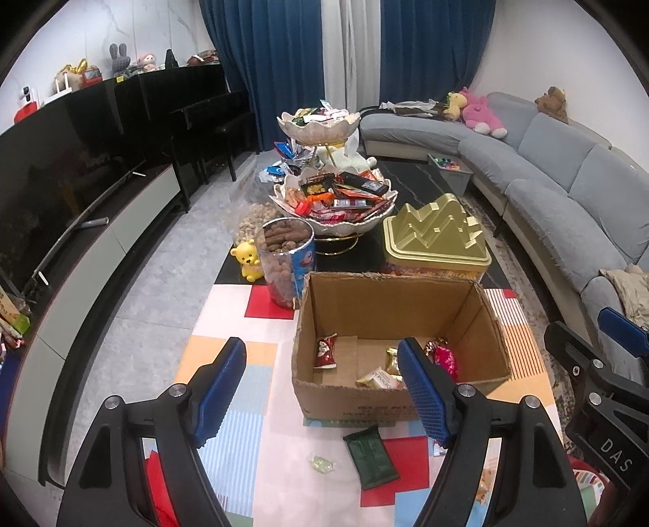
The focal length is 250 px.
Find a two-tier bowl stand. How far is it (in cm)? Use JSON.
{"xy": [333, 207], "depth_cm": 49.9}
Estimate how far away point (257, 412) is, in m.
0.330
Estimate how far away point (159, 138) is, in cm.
121.5
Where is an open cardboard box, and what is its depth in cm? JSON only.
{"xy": [398, 401], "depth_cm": 22.7}
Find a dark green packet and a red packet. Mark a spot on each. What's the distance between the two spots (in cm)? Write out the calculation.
Dark green packet: at (371, 456), depth ≈ 26.9 cm
Red packet: at (325, 352), depth ≈ 36.7 cm
Offset in the image plane ≈ 14.4 cm
Depth offset = 36.7 − 26.9 = 9.8 cm
Straight-line distance = √(offset in the image plane² + depth offset²) = √(14.4² + 9.8²) = 17.4 cm
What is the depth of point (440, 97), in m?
1.883
